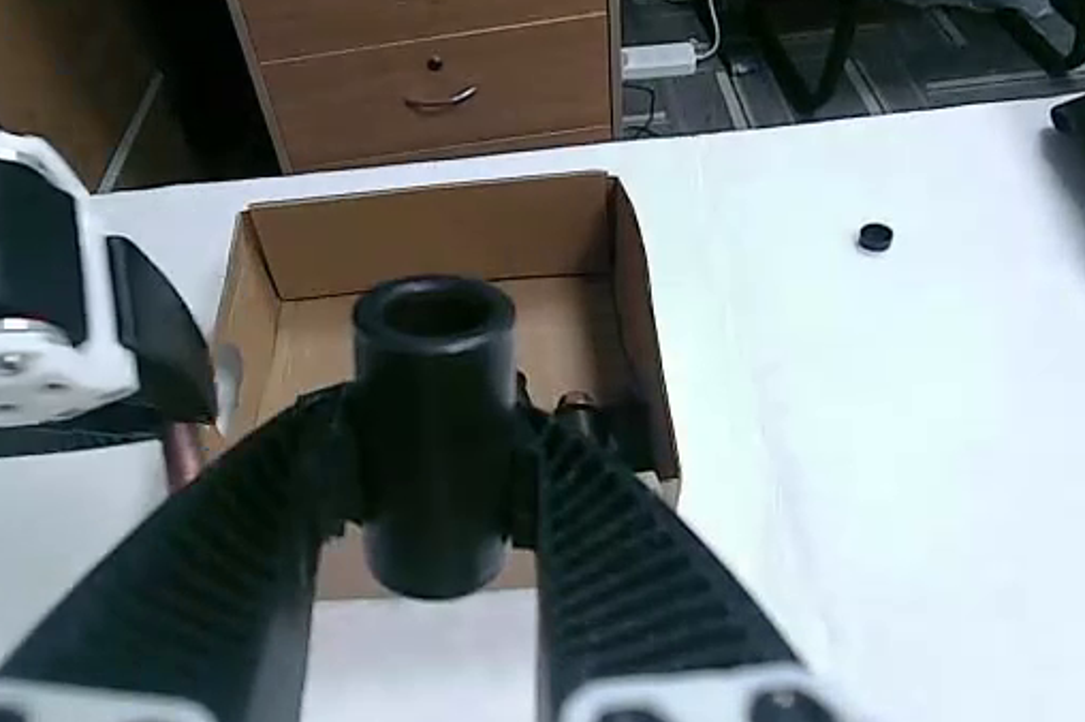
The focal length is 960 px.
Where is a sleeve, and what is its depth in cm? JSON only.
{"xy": [432, 389], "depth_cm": 12.4}
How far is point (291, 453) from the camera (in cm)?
12.3
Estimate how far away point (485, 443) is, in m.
0.13
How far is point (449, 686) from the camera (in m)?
0.37
